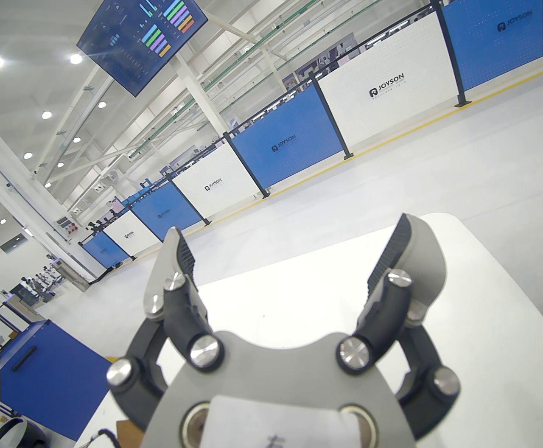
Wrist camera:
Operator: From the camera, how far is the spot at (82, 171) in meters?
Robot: Approximately 5.09 m
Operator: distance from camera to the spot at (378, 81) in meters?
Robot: Approximately 2.46 m
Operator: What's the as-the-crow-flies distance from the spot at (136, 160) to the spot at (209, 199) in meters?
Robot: Approximately 3.02 m
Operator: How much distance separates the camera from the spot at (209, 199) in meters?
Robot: Approximately 3.90 m
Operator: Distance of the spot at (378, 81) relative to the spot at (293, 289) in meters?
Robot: Approximately 2.91 m
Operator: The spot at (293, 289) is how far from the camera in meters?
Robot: Approximately 0.52 m
